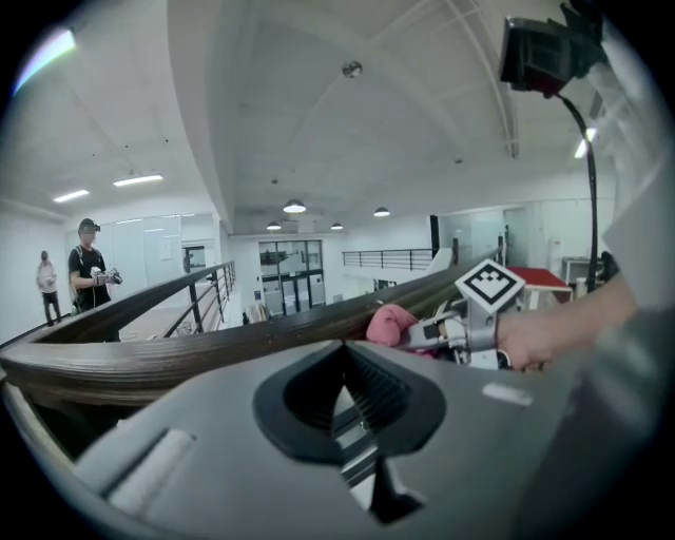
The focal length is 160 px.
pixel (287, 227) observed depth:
6.96 metres
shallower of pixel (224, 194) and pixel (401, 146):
pixel (224, 194)
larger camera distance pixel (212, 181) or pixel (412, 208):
pixel (412, 208)
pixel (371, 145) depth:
3.27 metres
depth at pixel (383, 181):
5.14 metres
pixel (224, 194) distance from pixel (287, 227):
4.73 metres
